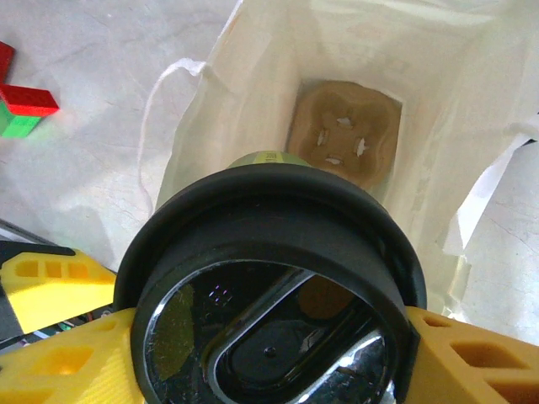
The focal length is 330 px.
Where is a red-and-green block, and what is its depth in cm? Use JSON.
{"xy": [23, 105], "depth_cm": 40.8}
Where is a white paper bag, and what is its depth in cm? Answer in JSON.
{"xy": [457, 61], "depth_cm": 19.4}
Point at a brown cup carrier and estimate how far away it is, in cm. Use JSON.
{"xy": [345, 126], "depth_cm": 36.5}
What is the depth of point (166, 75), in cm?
42.2
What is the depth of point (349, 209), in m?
0.084
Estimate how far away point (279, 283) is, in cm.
7.8
